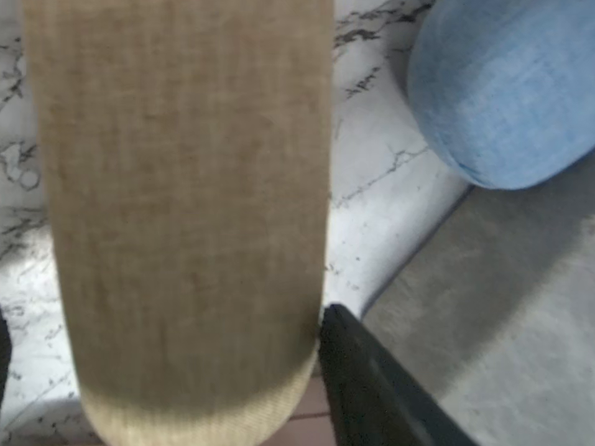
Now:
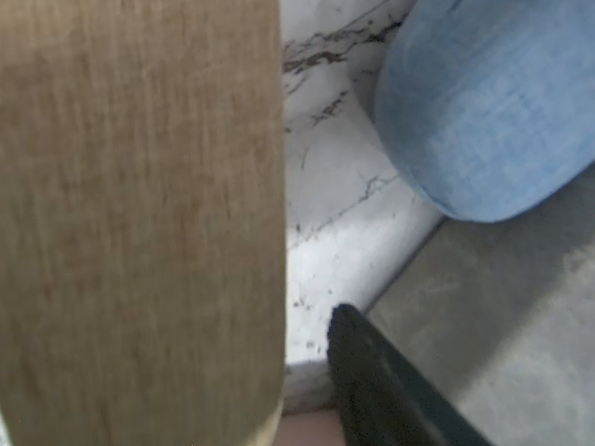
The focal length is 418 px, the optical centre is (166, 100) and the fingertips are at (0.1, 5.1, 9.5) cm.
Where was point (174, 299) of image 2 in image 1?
[231, 231]
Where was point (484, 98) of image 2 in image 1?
[513, 65]
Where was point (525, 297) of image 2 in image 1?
[544, 258]
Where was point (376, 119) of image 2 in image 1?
[408, 91]
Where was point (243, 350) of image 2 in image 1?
[288, 287]
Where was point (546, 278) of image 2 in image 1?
[564, 241]
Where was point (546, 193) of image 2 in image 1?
[566, 163]
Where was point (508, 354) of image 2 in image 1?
[529, 310]
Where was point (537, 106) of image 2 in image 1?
[560, 74]
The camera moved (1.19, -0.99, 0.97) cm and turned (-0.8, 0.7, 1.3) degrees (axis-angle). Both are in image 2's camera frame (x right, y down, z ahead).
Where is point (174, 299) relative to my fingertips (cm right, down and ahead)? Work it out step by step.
In image 1: (231, 231)
Lens distortion: small
With the camera's turn undone = (231, 231) rotated by (0.8, -0.7, -1.3) degrees = (228, 223)
Parallax in y = 223 - 299 = -76 px
Pixels from centre = 223 - 100 = 123 px
Depth = (focal length * move down - pixels from centre * move ahead) / parallax = (418 * (-0.99) - 123 * 0.97) / (-76) = (-413.82 - 119.31) / (-76) = -533.13 / (-76) = 7.0 cm
Right of the camera ~ 0.1 cm
Down from the camera ~ 3.1 cm
Offset = (right, down, depth) - fingertips = (0.1, 3.1, 7.0) - (0.1, 5.1, 9.5) = (0.0, -2.0, -2.5) cm
Is that point where the fingertips would close? no
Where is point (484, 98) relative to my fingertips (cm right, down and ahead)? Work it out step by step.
In image 1: (513, 65)
Lens distortion: small
With the camera's turn undone = (513, 65) rotated by (0.8, -0.7, -1.3) degrees = (504, 52)
Parallax in y = 52 - 98 = -46 px
Pixels from centre = 52 - 100 = -48 px
Depth = (focal length * move down - pixels from centre * move ahead) / parallax = (418 * (-0.99) - (-48) * 0.97) / (-46) = (-413.82 - (-46.56)) / (-46) = -367.26 / (-46) = 8.0 cm
Right of the camera = (x - centre x) * depth / focal length = (484 - 166) * 8.0 / 418 = 6.1 cm
Down from the camera = (y - centre y) * depth / focal length = (98 - 100) * 8.0 / 418 = 0.0 cm
Offset = (right, down, depth) - fingertips = (6.1, 0.0, 8.0) - (0.1, 5.1, 9.5) = (6.0, -5.1, -1.5) cm
Is that point where the fingertips would close? no
